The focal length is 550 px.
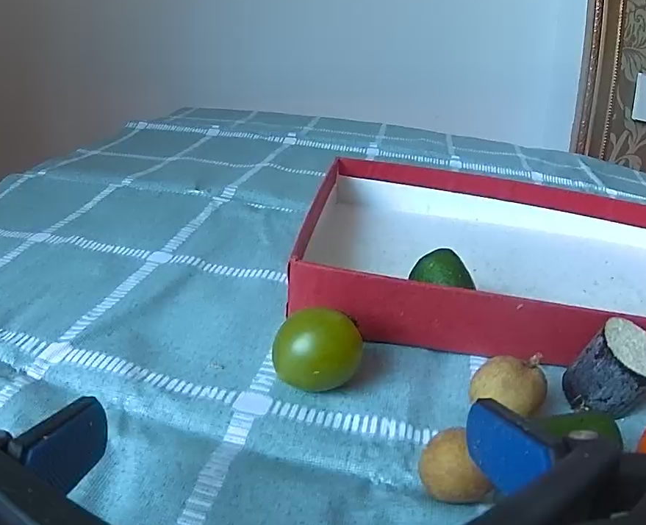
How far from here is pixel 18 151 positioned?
2.917 ft

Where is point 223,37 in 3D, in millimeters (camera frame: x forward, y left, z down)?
(855, 164, -377)

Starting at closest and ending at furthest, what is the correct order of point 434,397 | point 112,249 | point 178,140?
point 434,397
point 112,249
point 178,140

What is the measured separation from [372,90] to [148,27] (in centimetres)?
39.7

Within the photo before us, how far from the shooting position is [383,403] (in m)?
0.209

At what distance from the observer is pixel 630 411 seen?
0.690 feet

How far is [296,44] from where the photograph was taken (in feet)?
2.848

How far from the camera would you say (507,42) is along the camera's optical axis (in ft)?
2.879

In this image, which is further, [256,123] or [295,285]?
[256,123]

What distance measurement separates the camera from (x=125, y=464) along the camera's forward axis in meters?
0.165

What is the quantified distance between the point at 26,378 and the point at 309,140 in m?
0.446

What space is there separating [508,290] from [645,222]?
0.181 meters

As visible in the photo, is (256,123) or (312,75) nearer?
(256,123)

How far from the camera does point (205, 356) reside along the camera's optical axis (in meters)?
0.228

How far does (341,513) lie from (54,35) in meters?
0.940

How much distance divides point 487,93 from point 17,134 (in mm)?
857

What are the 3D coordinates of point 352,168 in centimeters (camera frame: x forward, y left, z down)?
(39.9, -2.2, -6.9)

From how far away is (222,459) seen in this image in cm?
17.3

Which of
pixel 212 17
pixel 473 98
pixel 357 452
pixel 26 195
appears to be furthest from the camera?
pixel 473 98

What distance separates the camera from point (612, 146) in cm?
90.0

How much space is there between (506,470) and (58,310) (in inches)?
8.54

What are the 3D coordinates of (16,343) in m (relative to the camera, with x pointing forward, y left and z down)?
(0.215, 0.136, 0.036)

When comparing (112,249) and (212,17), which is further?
(212,17)
